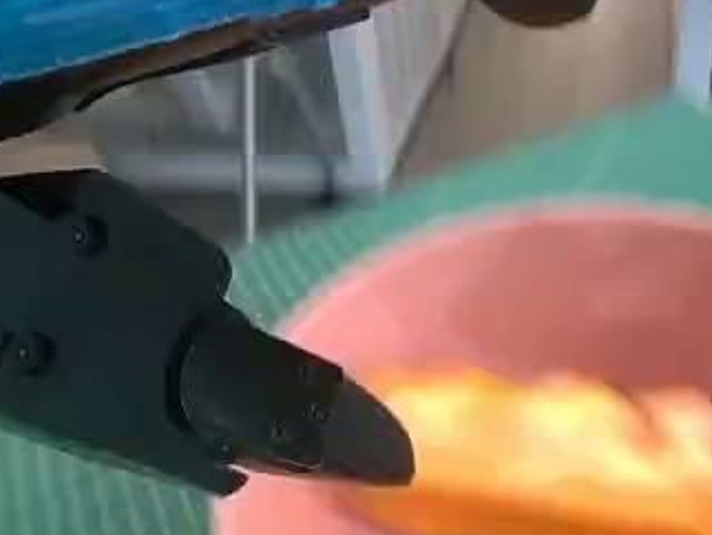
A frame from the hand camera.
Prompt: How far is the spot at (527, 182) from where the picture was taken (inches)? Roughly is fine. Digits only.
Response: 19

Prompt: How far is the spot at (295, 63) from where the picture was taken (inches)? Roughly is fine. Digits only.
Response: 51

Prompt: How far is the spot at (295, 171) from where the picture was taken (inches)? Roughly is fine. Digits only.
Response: 56

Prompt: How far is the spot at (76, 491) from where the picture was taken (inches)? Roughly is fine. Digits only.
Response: 14

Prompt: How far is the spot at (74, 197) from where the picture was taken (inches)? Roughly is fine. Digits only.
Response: 3

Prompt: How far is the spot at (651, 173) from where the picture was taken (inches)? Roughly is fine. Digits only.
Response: 18

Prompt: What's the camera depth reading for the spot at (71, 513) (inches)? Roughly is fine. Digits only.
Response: 13

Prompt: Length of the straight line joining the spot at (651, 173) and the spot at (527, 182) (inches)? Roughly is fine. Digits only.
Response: 3

